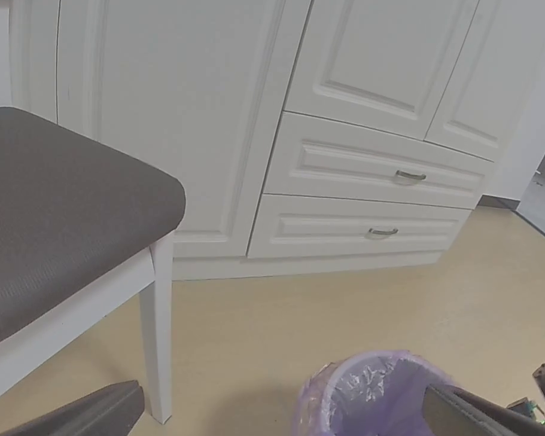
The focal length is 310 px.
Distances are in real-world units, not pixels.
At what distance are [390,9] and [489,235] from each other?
1.51 m

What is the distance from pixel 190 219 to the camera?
2.159 feet

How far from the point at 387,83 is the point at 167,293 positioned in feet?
1.96

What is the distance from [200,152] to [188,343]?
0.39 metres

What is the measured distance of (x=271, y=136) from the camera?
0.60 m

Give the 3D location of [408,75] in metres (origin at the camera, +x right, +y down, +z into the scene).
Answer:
(0.297, -0.318, 0.617)

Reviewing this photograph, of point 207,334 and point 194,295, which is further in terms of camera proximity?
point 194,295

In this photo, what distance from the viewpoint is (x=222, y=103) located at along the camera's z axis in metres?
0.54

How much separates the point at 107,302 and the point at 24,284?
9.8 cm

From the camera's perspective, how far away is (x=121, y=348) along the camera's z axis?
0.56 metres

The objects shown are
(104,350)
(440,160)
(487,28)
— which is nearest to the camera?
(104,350)

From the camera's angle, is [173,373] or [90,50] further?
[173,373]

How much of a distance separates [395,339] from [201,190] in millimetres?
607

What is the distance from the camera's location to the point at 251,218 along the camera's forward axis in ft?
2.30

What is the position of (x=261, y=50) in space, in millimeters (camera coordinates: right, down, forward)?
(-20, -291, 503)

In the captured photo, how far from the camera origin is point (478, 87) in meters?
0.69

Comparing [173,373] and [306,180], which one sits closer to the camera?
[173,373]

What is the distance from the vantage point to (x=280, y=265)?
2.741 ft

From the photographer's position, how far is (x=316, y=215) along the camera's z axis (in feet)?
2.48

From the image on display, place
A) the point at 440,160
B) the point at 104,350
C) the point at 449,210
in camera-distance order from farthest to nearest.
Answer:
the point at 449,210 > the point at 440,160 > the point at 104,350

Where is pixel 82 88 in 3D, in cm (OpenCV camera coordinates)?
(-31.0, -21.3, 44.1)

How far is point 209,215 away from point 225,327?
0.25 m

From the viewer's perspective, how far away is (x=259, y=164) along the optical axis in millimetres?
632
